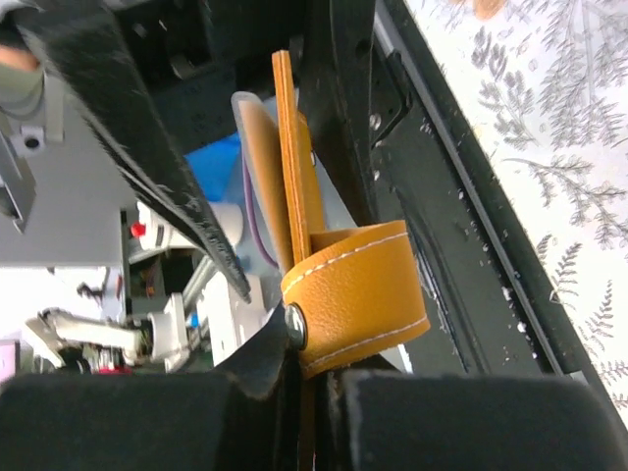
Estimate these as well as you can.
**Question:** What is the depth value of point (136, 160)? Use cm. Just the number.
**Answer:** 14.0

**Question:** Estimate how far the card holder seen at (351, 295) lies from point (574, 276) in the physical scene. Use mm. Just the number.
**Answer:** 242

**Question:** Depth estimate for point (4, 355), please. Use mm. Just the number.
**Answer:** 2536

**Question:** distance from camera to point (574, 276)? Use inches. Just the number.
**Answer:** 10.8

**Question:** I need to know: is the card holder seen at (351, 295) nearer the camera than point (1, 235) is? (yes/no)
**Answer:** Yes

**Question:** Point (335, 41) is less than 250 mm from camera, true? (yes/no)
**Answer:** Yes

